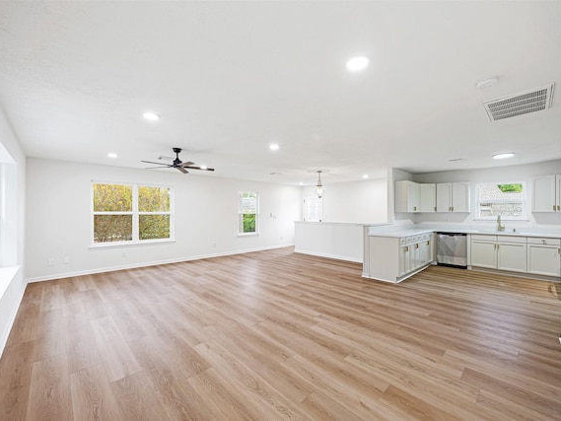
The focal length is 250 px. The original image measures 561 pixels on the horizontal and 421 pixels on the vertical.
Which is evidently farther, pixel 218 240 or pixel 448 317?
pixel 218 240

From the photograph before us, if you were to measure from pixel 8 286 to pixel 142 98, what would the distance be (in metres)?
2.80

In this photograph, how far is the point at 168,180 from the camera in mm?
6828

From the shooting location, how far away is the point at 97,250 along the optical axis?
5.77 meters

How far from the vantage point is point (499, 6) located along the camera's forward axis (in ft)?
4.39

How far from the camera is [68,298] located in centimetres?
408

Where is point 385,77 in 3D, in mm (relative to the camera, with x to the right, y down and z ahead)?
(848, -1072, 2051)

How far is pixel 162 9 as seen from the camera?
1350mm

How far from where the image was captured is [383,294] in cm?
419

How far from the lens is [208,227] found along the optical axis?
25.2ft

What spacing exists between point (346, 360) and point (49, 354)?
2895mm

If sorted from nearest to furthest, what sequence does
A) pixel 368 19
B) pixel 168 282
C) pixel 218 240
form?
pixel 368 19 < pixel 168 282 < pixel 218 240

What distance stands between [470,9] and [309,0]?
87 centimetres

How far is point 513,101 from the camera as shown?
2.49 m

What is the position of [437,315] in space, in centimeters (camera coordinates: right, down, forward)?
(206, 138, 336)

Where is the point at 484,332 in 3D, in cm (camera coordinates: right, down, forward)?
(231, 138, 289)

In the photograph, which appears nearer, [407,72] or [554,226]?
[407,72]

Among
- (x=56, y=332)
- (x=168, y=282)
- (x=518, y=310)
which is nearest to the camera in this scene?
(x=56, y=332)

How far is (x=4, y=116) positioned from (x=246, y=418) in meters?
3.87

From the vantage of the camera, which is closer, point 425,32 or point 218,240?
point 425,32

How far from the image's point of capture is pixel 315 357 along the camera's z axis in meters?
2.42

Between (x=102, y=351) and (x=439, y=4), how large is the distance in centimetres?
382

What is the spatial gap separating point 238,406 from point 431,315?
9.05 feet
